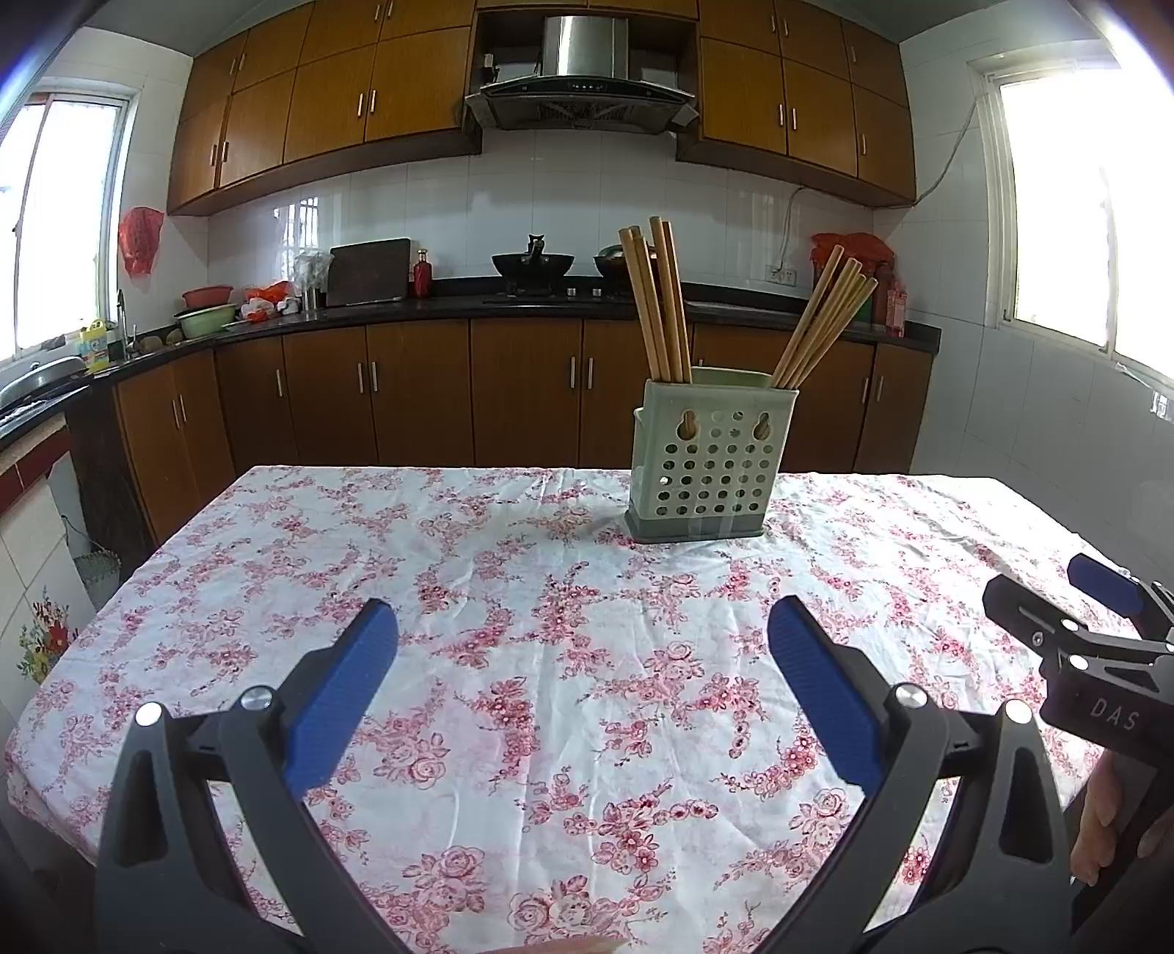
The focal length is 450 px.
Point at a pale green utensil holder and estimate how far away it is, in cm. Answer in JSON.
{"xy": [706, 485], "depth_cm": 37.7}
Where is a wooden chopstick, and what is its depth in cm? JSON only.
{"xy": [625, 233], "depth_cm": 24.7}
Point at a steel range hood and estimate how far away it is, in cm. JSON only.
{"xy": [613, 97], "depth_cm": 122.8}
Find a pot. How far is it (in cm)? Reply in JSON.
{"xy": [532, 269], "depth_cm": 150.6}
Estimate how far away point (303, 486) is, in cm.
45.5
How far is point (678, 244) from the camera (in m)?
1.853
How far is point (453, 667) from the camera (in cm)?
25.1
